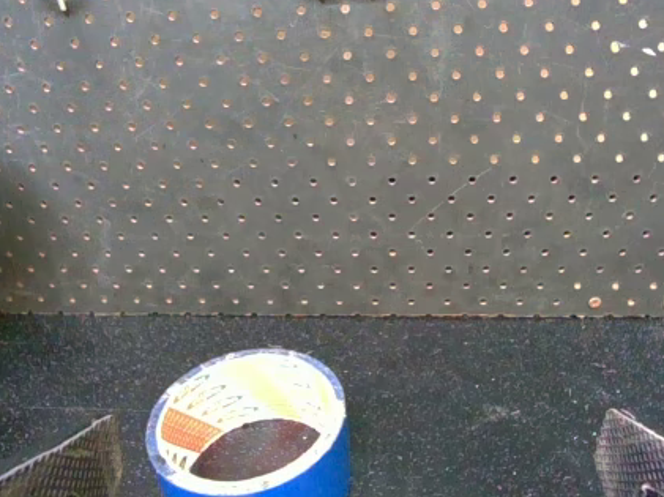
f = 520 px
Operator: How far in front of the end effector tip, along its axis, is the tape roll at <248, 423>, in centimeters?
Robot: Approximately 14.4 cm.
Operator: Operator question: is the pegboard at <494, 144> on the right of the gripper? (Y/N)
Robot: Y.
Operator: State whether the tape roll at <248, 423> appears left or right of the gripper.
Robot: Left.
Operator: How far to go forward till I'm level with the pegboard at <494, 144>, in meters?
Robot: Approximately 0.241 m.
